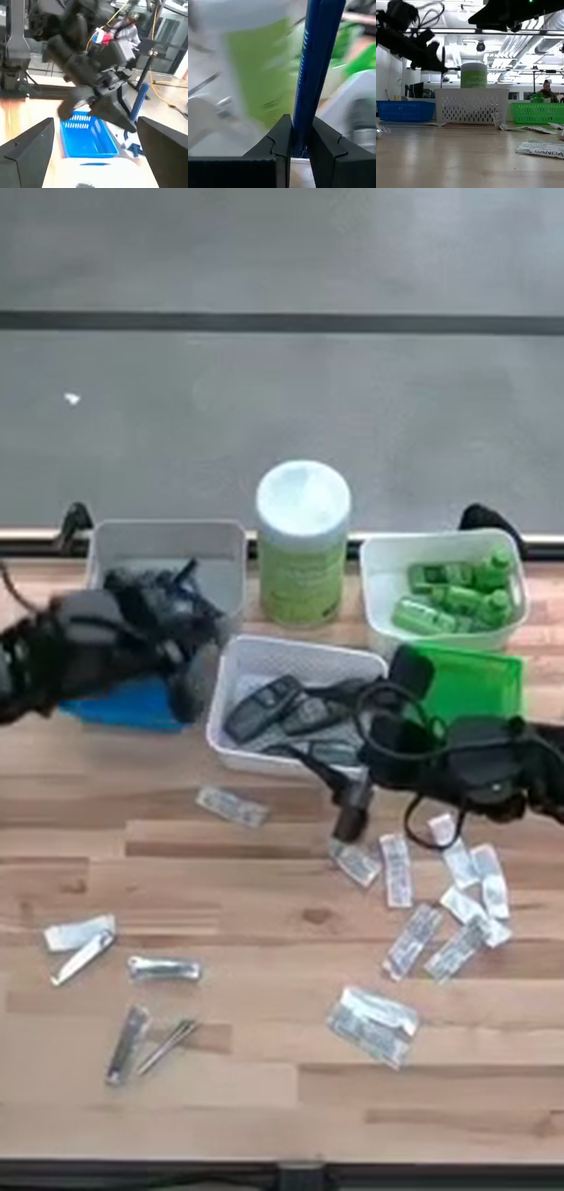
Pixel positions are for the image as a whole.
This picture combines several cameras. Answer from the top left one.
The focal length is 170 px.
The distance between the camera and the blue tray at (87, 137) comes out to 46.3 cm.
